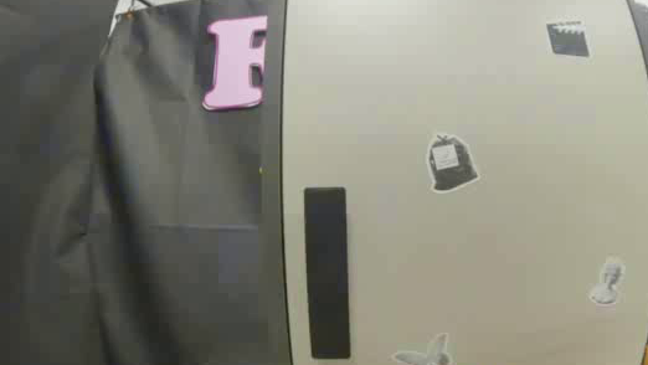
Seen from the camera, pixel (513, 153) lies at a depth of 31.2 cm.
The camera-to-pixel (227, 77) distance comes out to 111.7 cm.
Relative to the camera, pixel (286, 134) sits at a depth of 32.0 cm.
